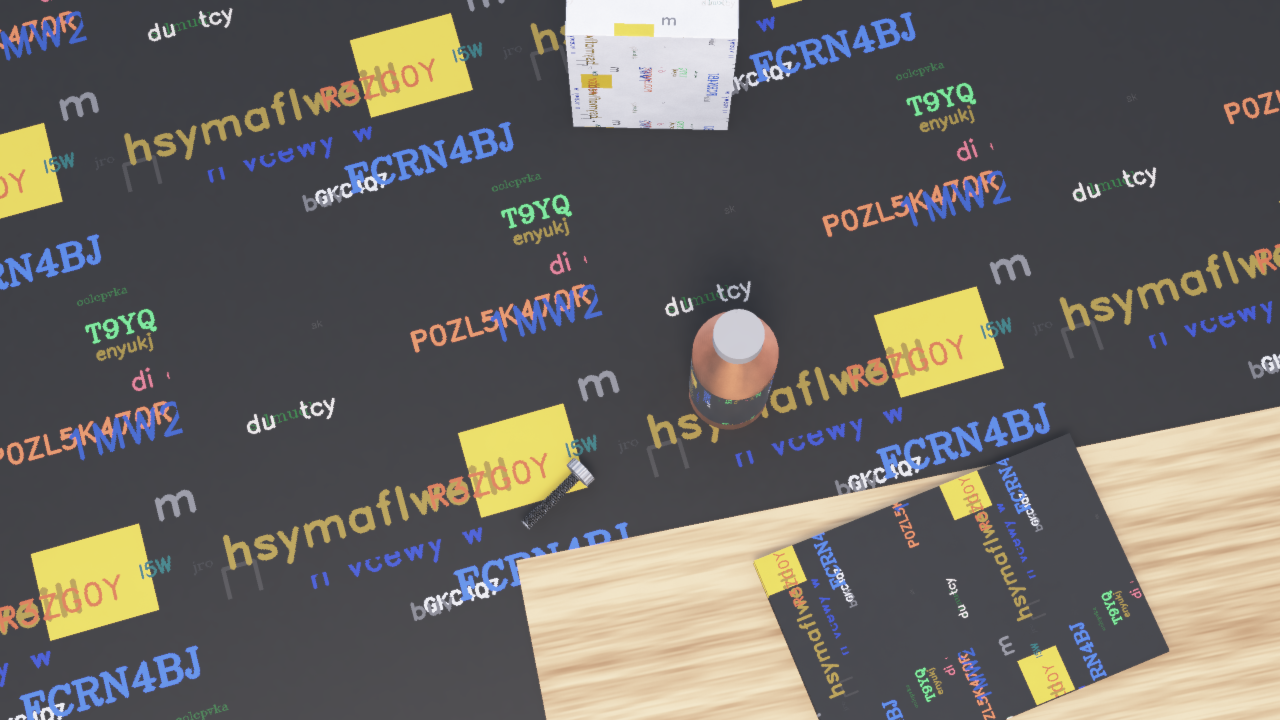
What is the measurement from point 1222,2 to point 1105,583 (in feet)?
1.350

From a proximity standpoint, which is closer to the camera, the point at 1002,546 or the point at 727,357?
the point at 727,357

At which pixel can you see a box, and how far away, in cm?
(651, 62), 129.8 cm

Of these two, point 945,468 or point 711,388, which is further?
point 945,468

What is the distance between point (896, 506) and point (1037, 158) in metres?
0.259

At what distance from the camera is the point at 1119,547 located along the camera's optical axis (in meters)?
1.337

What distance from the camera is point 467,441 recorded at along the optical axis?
136.5 cm

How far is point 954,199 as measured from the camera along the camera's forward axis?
55.25 inches

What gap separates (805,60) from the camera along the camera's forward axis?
142.6cm

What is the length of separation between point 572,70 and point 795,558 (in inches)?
13.30

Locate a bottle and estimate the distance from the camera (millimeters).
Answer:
(732,369), 1246 millimeters

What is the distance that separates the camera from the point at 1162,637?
4.345 feet

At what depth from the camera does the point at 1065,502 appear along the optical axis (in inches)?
52.92

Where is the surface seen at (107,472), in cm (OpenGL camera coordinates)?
(-34.4, -7.3, -136.1)

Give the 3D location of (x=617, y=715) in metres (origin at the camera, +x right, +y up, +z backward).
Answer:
(-0.014, -0.223, -1.323)

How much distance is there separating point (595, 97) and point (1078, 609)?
0.448 m

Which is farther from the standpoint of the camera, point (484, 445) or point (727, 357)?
point (484, 445)

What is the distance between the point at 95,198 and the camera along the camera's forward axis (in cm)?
140.4

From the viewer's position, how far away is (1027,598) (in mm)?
1330
